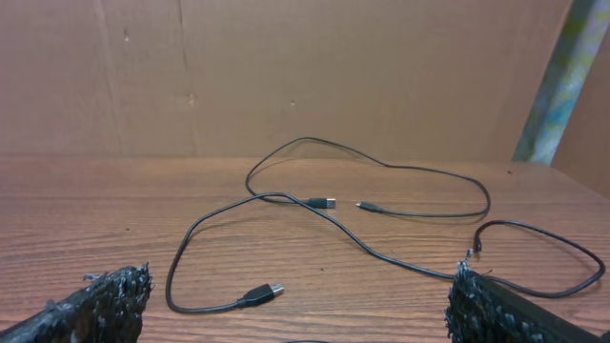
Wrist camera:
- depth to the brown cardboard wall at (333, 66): 22 inches
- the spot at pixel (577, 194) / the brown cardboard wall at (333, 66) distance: 19 inches
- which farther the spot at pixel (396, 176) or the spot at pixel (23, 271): the spot at pixel (396, 176)
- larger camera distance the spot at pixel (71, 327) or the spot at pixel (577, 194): the spot at pixel (577, 194)
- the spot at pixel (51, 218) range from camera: 17 inches
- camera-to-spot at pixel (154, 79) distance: 22 inches
